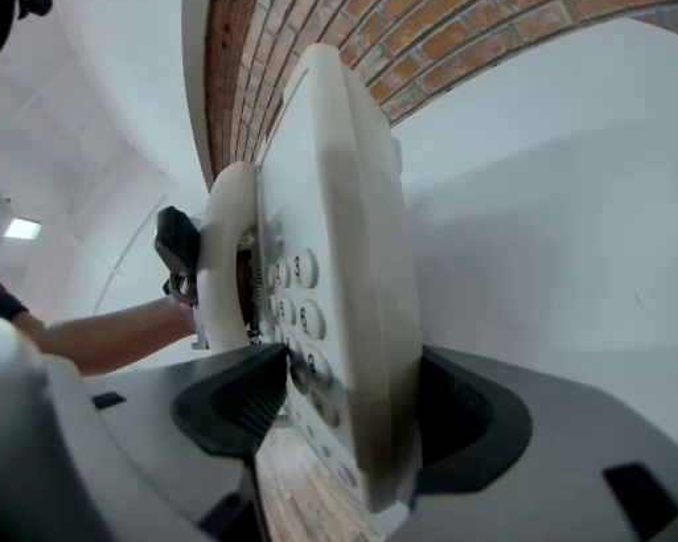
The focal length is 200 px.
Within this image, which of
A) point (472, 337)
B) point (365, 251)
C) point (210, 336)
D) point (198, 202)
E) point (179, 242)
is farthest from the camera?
point (198, 202)

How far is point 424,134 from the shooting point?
0.350 m

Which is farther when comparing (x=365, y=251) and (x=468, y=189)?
(x=468, y=189)

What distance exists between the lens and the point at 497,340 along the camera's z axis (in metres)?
0.184

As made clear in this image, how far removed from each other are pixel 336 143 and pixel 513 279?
0.239 metres

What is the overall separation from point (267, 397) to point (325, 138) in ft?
0.335

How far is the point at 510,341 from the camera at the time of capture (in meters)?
0.171

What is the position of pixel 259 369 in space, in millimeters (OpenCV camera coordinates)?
(-30, 38, 71)

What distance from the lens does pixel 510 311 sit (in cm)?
17.8

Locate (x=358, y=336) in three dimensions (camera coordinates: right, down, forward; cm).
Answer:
(0.6, 2.0, 5.9)

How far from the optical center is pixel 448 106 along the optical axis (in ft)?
0.976

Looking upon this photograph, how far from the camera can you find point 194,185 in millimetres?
1702

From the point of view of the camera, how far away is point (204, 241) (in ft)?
0.414

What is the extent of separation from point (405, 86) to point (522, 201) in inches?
15.58

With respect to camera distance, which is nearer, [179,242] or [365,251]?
[365,251]

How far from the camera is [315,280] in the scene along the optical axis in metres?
0.065

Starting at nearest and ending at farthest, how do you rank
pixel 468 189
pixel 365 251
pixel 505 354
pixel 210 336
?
pixel 365 251 < pixel 210 336 < pixel 505 354 < pixel 468 189

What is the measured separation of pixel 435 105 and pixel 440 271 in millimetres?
385

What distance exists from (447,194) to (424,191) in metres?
0.052

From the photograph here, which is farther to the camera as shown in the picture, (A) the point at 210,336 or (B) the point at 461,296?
(B) the point at 461,296

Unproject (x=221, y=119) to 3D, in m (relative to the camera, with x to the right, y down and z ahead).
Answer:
(-0.622, -0.765, 0.788)

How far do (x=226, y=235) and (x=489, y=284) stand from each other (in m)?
0.273

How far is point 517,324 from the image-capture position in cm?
16.9
